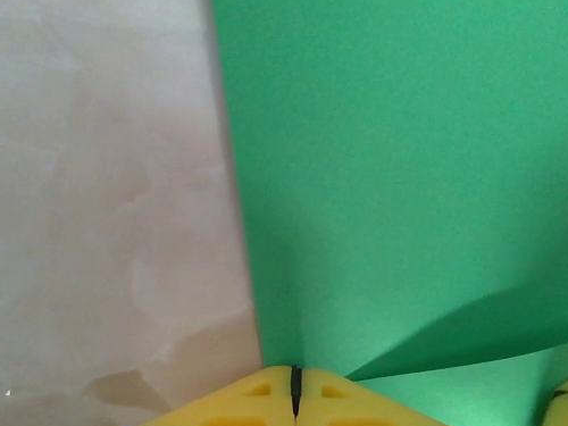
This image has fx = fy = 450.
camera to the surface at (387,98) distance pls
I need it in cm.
~8.6 cm
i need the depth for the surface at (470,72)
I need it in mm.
~90 mm
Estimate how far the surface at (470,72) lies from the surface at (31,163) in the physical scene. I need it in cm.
~8.3 cm
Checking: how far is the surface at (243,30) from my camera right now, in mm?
~76 mm
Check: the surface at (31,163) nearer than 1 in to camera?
No
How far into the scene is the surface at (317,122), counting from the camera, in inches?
~3.3 in
